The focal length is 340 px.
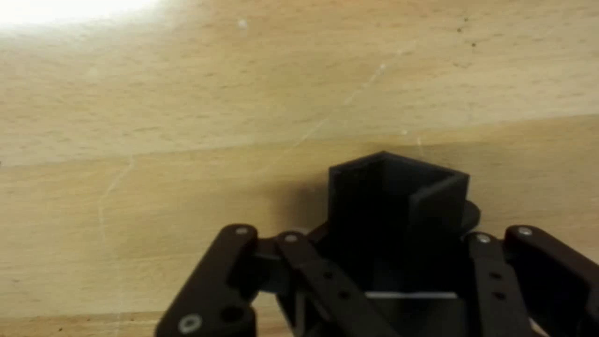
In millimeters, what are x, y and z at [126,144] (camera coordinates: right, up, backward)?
(-73, 11, -144)

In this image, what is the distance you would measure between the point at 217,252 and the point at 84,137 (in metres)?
0.080

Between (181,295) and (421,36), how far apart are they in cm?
11.2

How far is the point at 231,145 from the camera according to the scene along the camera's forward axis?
14.2 centimetres

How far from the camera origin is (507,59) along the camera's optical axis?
0.121 metres

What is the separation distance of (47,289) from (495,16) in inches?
9.70

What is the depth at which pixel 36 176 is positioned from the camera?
0.504 feet

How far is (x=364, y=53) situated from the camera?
0.400ft

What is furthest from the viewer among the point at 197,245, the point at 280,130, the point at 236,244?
the point at 197,245

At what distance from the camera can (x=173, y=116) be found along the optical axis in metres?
0.137

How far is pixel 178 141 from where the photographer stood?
0.142m

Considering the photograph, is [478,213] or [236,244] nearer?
[236,244]

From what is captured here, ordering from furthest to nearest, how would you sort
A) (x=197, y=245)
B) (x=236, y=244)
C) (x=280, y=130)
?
1. (x=197, y=245)
2. (x=280, y=130)
3. (x=236, y=244)

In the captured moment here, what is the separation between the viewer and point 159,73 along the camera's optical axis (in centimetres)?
12.9

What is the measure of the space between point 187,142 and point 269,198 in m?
0.042

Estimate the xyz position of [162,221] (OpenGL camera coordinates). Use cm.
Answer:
(-6.5, -2.4, -16.2)

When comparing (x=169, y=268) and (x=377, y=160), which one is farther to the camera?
(x=169, y=268)

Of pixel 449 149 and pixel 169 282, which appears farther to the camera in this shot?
pixel 169 282

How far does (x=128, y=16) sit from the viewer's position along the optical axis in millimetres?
120

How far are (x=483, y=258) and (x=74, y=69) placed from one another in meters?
0.157

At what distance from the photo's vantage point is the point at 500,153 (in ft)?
0.452

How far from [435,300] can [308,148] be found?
73 mm

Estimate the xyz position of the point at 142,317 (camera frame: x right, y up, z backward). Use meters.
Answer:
(-0.090, -0.083, -0.195)
